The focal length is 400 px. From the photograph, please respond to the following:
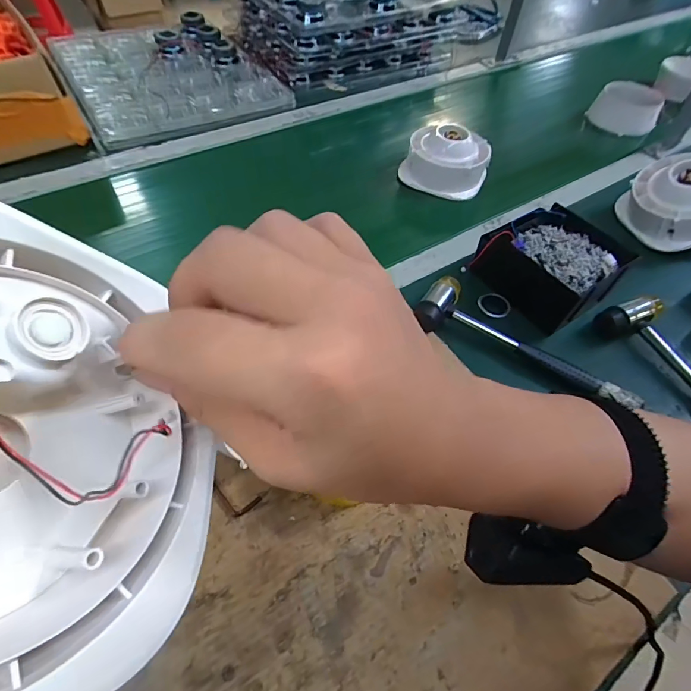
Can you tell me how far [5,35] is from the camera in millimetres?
628

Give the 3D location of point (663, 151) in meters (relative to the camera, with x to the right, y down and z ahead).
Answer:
(0.644, -0.391, 0.799)

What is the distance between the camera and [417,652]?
11.48 inches

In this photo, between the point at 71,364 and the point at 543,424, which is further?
the point at 543,424

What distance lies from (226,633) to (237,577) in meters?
0.037

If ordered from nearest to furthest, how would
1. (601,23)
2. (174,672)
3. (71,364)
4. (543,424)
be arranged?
1. (71,364)
2. (543,424)
3. (174,672)
4. (601,23)

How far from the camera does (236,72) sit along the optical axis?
33.17 inches

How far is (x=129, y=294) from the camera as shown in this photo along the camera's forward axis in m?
0.154

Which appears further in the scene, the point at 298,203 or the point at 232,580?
the point at 298,203

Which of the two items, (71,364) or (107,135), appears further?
(107,135)

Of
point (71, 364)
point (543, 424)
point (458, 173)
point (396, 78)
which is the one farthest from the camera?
point (396, 78)

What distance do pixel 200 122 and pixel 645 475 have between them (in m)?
0.826

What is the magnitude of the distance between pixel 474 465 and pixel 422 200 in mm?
584

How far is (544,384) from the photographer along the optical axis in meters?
0.435

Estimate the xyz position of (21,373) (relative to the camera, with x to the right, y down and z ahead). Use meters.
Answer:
(-0.099, 0.008, 0.121)

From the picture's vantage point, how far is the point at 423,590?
0.316 m

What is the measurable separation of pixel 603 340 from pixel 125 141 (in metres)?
0.790

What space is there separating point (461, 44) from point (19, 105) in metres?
1.005

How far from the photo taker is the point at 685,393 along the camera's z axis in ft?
1.431

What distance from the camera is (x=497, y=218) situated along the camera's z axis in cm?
61.4

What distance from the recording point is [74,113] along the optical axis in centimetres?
62.2

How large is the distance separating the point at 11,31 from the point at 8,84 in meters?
0.166

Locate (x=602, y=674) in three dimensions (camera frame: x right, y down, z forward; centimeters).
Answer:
(18.8, 24.1, 29.0)
